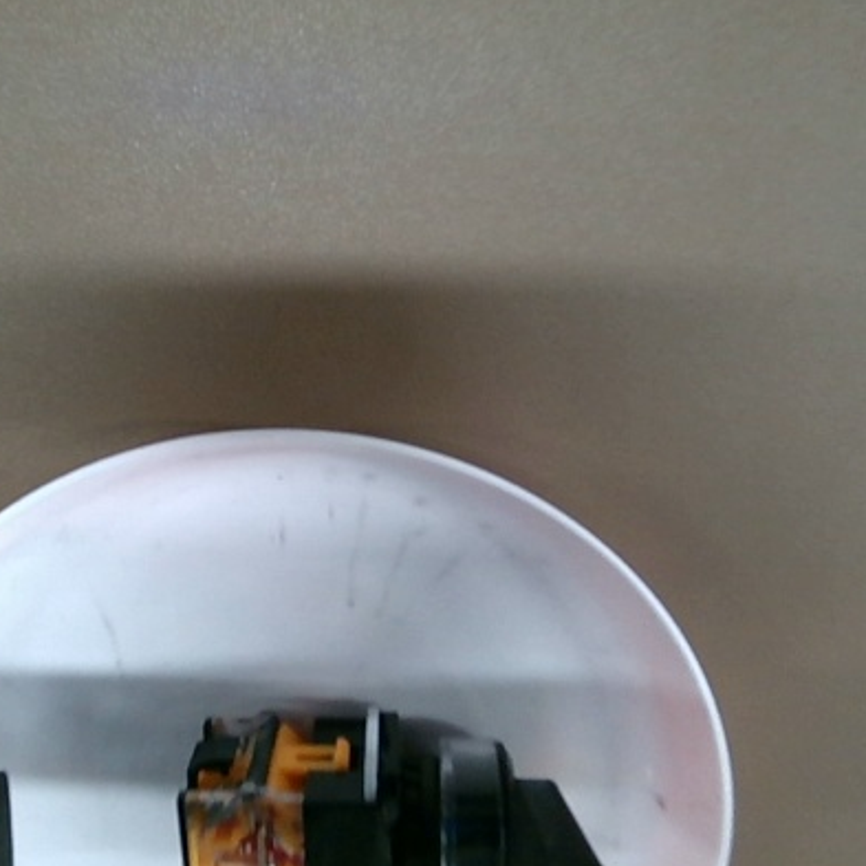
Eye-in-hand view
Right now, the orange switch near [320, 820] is 0.011 meters from the gripper tips.
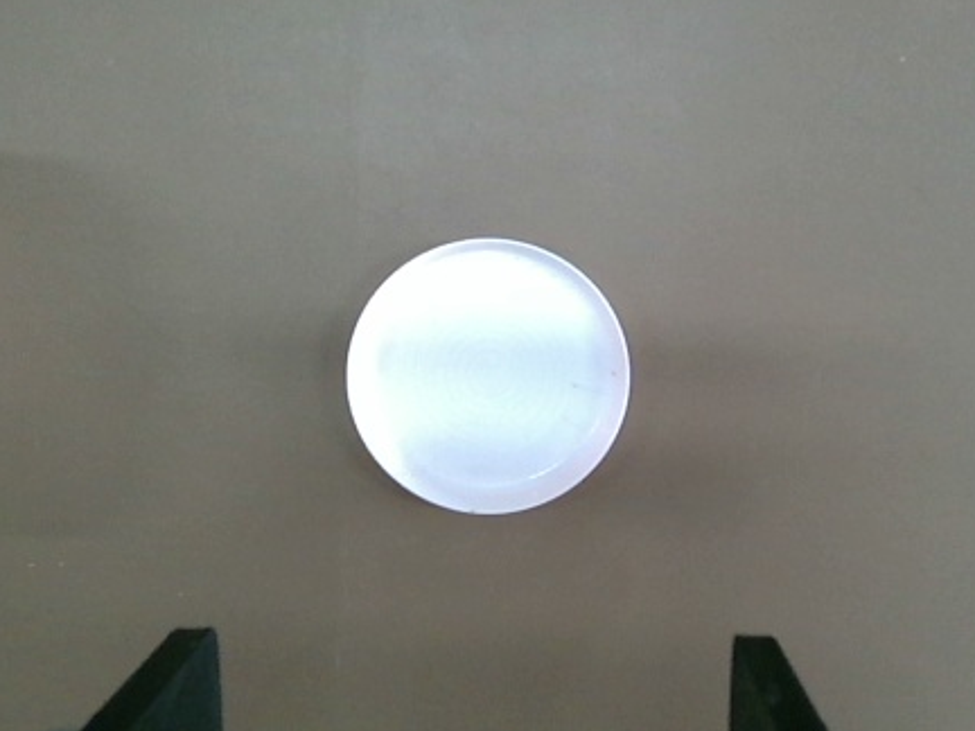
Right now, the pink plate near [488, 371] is 0.426 meters from the gripper tips.
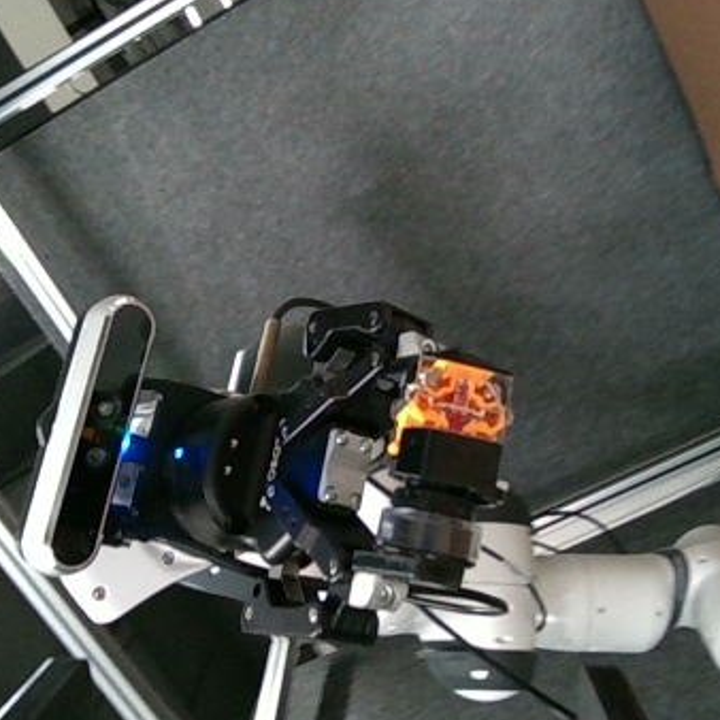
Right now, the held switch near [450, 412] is 0.143 meters from the gripper tips.
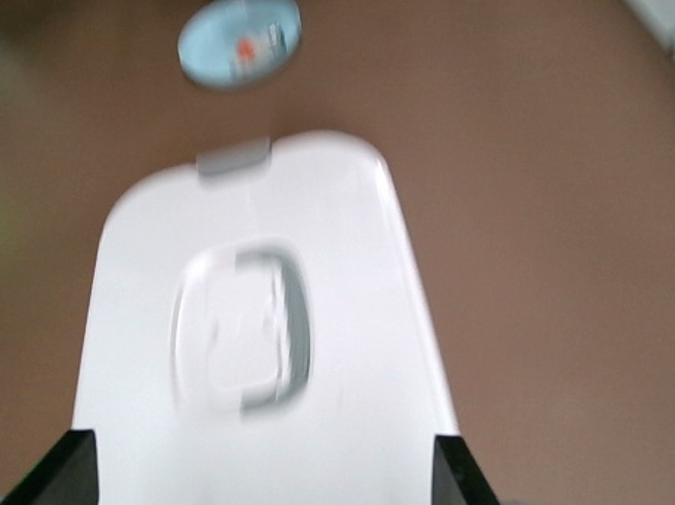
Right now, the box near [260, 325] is 0.216 meters from the gripper tips.
